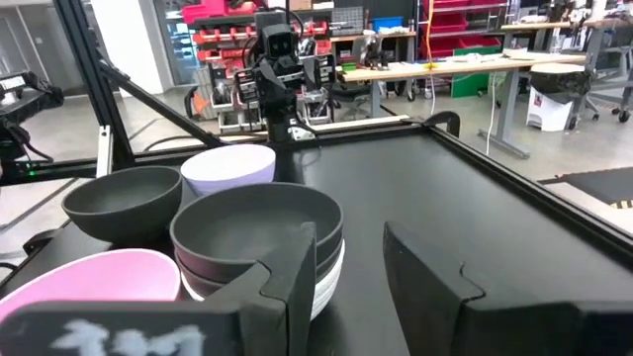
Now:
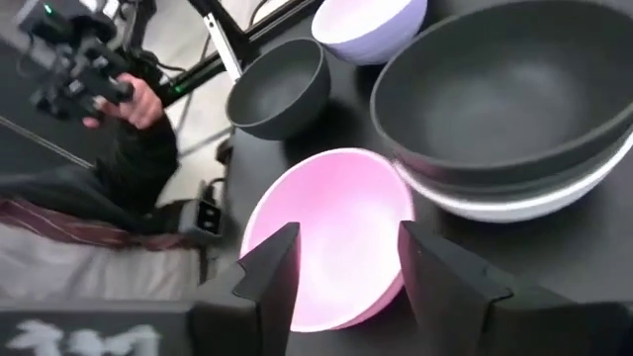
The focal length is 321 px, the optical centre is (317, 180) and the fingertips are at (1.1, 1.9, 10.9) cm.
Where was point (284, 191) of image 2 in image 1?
[68, 275]
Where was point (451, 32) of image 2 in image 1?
[262, 189]
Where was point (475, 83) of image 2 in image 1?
[261, 226]
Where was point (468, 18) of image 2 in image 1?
[275, 185]
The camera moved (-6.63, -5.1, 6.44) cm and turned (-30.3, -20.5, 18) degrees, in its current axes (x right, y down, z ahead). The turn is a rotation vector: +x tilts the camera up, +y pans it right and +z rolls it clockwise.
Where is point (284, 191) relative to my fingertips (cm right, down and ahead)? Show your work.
Same point in image 1: (68, 275)
Lens distortion: small
Without the rotation = (68, 275) rotated by (30.3, 20.5, -18) degrees = (232, 143)
Shift in x = 232 − 284 = -52 px
Pixels from centre = 232 − 317 = -85 px
Depth = (focal length × move right − pixels from centre × move ahead) ÷ shift = (321 × (-6.63) − (-85) × 6.44) ÷ (-52) = (-2128.23 − (-547.4)) ÷ (-52) = -1580.83 ÷ (-52) = 30.4 cm
Right of the camera = (x − centre x) × depth ÷ focal length = (284 − 317) × 30.4 ÷ 321 = -3.1 cm
Down from the camera = (y − centre y) × depth ÷ focal length = (191 − 180) × 30.4 ÷ 321 = 1.0 cm
From the fingertips = (right, down, depth) − fingertips = (-3.1, 1.0, 30.4) − (1.1, 1.9, 10.9) = (-4.2, -0.9, 19.5) cm
If I closed now, would that point be between the fingertips? no
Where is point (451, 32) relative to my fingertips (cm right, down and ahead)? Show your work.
Same point in image 1: (262, 189)
Lens distortion: small
Without the rotation = (262, 189) rotated by (30.3, 20.5, -18) degrees = (356, 5)
Shift in x = 356 − 451 = -95 px
Pixels from centre = 356 − 317 = 39 px
Depth = (focal length × move right − pixels from centre × move ahead) ÷ shift = (321 × (-6.63) − 39 × 6.44) ÷ (-95) = (-2128.23 − 251.16) ÷ (-95) = -2379.39 ÷ (-95) = 25.0 cm
Right of the camera ≈ 10.6 cm
Down from the camera ≈ -11.7 cm
From the fingertips = (right, down, depth) − fingertips = (10.6, -11.7, 25.0) − (1.1, 1.9, 10.9) = (9.5, -13.6, 14.1) cm
If I closed now, would that point be between the fingertips? no
